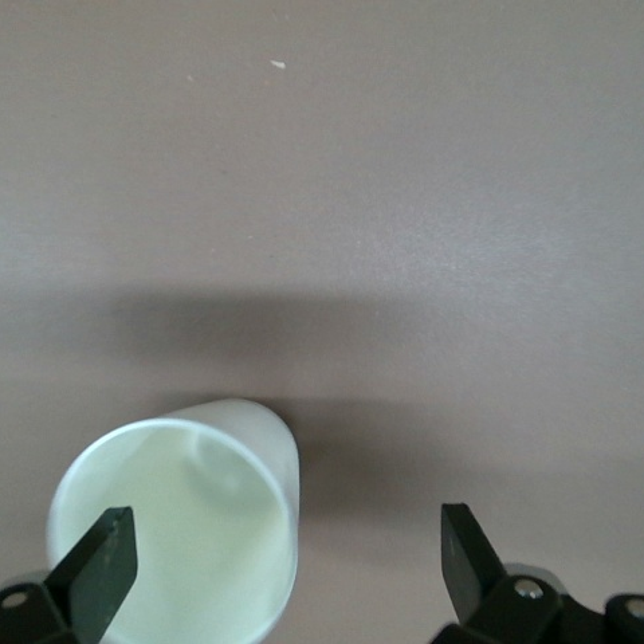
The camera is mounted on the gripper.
I need to move sideways to line up with the cup, and the move is 4.1 centimeters left.
Along the tool axis, the cup sits beyond the tool tip by 7.1 centimeters.
